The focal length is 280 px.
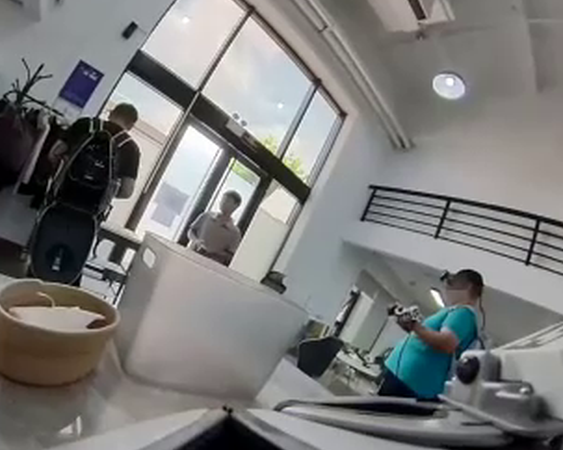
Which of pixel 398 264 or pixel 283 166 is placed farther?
pixel 398 264

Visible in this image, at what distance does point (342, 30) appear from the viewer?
4.58m

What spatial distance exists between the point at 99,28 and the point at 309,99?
3509mm

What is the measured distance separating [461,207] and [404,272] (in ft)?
6.26

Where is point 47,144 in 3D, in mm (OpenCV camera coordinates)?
(-2098, -845, 2053)

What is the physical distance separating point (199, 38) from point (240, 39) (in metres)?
0.70

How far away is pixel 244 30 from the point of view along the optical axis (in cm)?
399.5

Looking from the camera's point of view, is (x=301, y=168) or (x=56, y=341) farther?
(x=301, y=168)

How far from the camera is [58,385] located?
10.09 inches

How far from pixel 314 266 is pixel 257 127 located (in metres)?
2.73

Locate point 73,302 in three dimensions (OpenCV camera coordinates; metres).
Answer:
(-0.348, 0.122, 0.379)

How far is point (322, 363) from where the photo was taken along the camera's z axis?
7.248 feet

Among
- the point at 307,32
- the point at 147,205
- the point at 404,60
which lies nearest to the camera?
the point at 147,205

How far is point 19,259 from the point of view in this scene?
7.031ft

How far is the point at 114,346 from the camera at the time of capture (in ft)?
1.45

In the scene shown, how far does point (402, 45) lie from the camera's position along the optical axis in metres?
5.08

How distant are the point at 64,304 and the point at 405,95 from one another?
736.7 cm

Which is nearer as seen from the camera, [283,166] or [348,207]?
[283,166]

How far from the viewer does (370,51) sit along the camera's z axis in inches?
207.15

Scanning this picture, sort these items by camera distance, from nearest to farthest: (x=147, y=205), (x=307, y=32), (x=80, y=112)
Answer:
(x=80, y=112) → (x=147, y=205) → (x=307, y=32)

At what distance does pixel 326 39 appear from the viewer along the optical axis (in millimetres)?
4384

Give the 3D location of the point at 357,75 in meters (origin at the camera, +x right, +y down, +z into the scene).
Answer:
(1.394, -2.651, 4.888)

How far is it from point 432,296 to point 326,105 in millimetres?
4737
